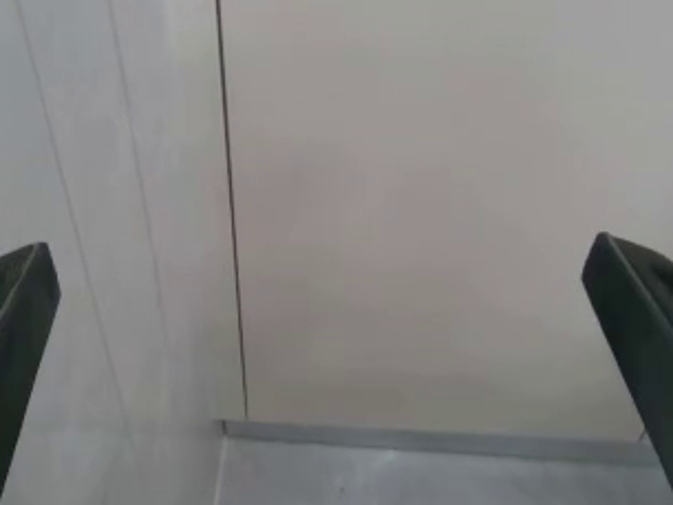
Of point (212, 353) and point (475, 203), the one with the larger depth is point (212, 353).
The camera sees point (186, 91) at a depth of 49.3cm.
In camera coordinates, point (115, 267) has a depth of 36.7cm.
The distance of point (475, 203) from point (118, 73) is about 30.5cm.
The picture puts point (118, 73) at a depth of 35.0cm.
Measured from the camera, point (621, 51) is 48.4cm away.
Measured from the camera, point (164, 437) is 50.8cm away.
